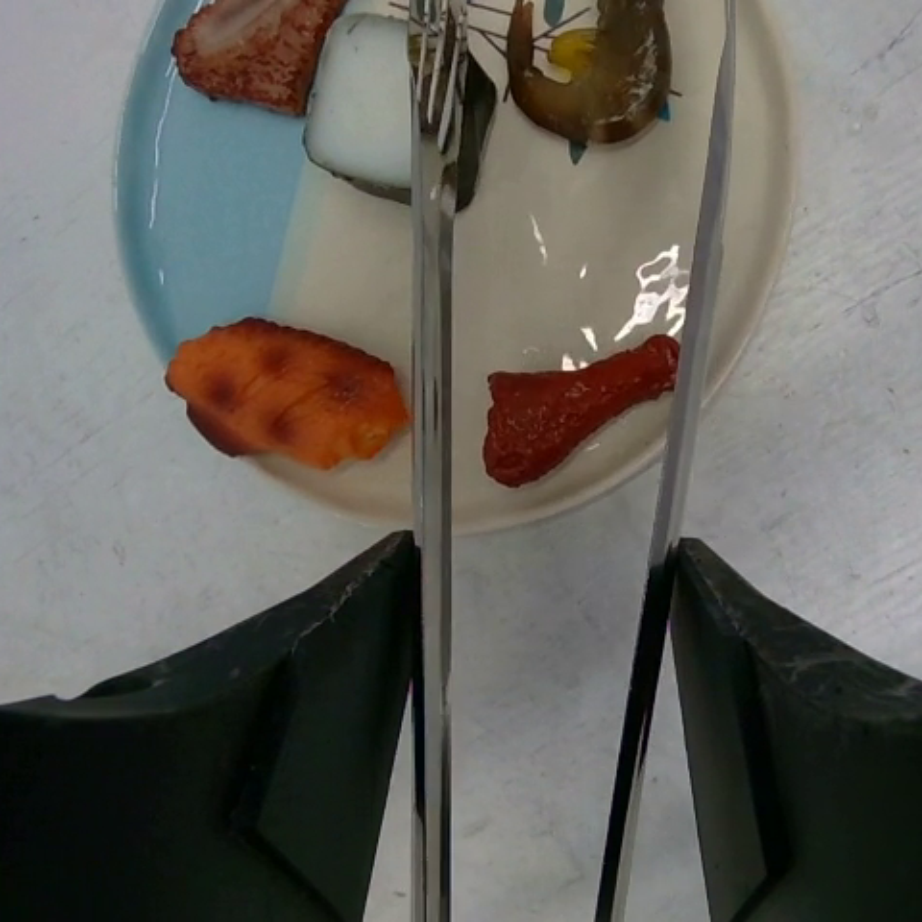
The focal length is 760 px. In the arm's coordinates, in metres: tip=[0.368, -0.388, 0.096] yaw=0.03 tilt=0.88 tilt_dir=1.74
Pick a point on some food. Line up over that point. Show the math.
Food: pixel (264, 385)
Where the gripper would land: (599, 518)
Offset right in the picture ~ -0.094 m
Offset up in the picture ~ 0.039 m
Picture right, in the arm's axes = (cos(yaw), sin(yaw)) = (cos(0.03), sin(0.03)) = (1.000, 0.030)
Picture up, in the arm's axes = (-sin(yaw), cos(yaw)) = (-0.030, 1.000)
Move = offset right * picture right + offset up * picture up = -0.094 * (1.000, 0.030) + 0.039 * (-0.030, 1.000) = (-0.095, 0.036) m
Target = tip + move = (0.368, -0.388) + (-0.095, 0.036) = (0.273, -0.352) m
Distance to move = sqrt((-0.095)**2 + 0.036**2) = 0.102 m
Lined up already (within 0.02 m)? 0.102 >= 0.02, so no
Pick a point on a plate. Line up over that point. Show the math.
Plate: pixel (575, 239)
Where the gripper would land: (599, 518)
Offset right in the picture ~ -0.007 m
Offset up in the picture ~ 0.081 m
Picture right, in the arm's axes = (cos(yaw), sin(yaw)) = (cos(0.03), sin(0.03)) = (1.000, 0.030)
Picture up, in the arm's axes = (-sin(yaw), cos(yaw)) = (-0.030, 1.000)
Move = offset right * picture right + offset up * picture up = -0.007 * (1.000, 0.030) + 0.081 * (-0.030, 1.000) = (-0.009, 0.081) m
Target = tip + move = (0.368, -0.388) + (-0.009, 0.081) = (0.359, -0.307) m
Distance to move = sqrt((-0.009)**2 + 0.081**2) = 0.081 m
Lined up already (within 0.02 m)? 0.081 >= 0.02, so no
